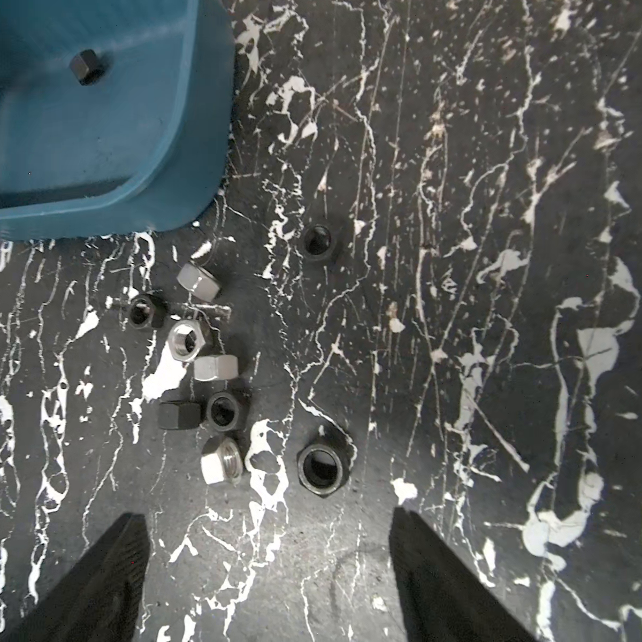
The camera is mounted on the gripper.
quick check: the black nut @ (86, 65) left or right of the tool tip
left
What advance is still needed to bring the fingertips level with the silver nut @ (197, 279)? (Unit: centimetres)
12.5 centimetres
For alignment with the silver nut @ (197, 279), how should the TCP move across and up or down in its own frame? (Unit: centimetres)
4.2 centimetres left, 2.0 centimetres up
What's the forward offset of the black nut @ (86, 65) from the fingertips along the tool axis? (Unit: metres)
0.262 metres
